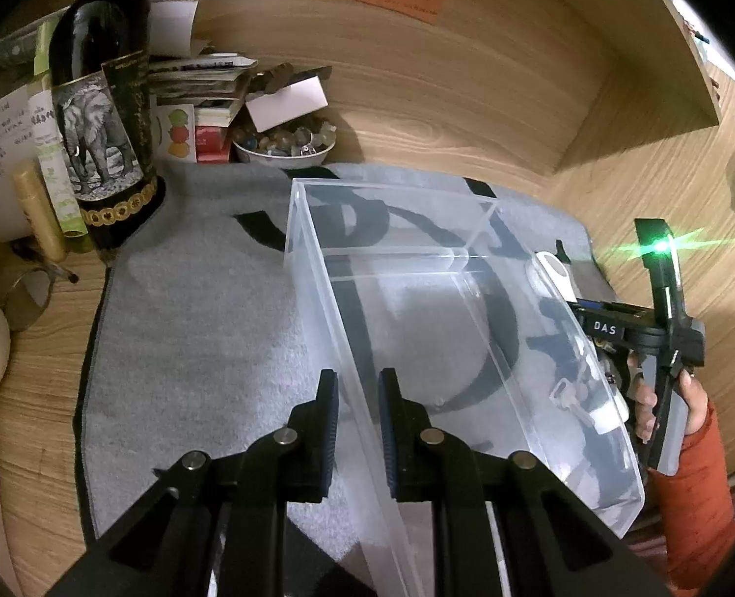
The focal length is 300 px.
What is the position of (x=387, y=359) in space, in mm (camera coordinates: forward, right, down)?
(195, 13, 40)

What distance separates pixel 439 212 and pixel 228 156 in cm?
18.7

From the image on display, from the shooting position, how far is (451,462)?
0.214ft

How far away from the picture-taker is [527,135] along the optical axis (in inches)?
14.90

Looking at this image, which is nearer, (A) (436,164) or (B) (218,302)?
(B) (218,302)

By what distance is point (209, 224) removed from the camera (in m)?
0.216

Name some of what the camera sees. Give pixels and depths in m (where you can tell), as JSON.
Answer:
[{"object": "clear plastic bin", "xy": [457, 339]}, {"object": "grey mat", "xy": [197, 329], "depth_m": 0.168}, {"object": "wooden desk", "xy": [457, 98], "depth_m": 0.323}, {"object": "dark bottle", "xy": [106, 123]}]

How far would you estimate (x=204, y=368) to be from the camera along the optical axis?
0.511 ft

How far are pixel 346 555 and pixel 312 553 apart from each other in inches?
0.73

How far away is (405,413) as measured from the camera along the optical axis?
8.9cm

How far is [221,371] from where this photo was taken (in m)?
0.158

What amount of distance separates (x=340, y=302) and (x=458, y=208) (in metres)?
0.111

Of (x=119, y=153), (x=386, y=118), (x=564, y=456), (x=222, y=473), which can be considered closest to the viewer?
(x=222, y=473)

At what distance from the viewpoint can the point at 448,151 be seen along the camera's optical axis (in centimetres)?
39.0

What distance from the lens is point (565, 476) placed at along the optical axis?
0.159 metres

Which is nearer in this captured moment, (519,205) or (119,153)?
(119,153)

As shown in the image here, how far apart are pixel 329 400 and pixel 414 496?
43 mm

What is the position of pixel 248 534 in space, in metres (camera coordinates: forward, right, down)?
(0.042, -0.023, 0.047)
